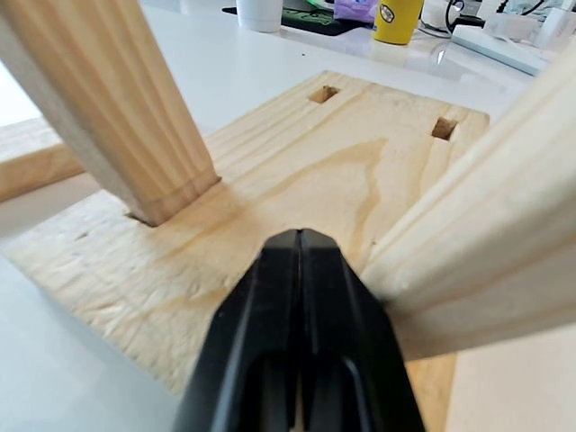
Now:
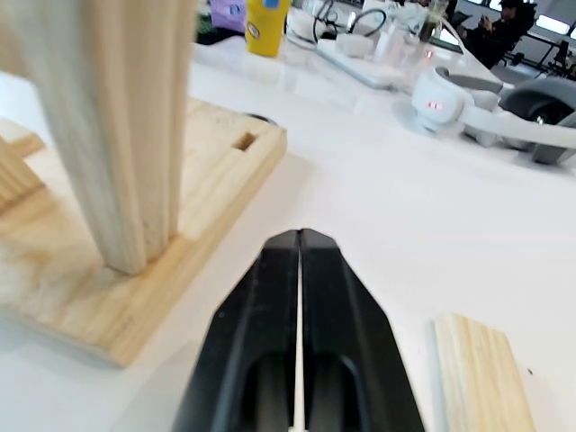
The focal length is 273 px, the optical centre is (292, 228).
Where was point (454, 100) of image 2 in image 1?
out of view
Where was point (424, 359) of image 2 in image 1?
out of view
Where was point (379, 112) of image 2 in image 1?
[563, 103]
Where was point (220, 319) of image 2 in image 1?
on the gripper
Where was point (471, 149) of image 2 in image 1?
out of view
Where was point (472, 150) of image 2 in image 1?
out of view
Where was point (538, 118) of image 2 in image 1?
out of view
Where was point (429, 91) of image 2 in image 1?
out of view
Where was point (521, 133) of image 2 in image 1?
out of view
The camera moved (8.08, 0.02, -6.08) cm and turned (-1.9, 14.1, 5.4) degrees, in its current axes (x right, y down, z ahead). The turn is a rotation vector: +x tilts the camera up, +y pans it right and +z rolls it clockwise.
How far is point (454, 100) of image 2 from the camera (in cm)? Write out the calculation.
Same point in image 1: out of view, so can't triangulate
Depth ≈ 37.3 cm
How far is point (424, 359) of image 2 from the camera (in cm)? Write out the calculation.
Same point in image 1: out of view, so can't triangulate
Depth ≈ 15.9 cm
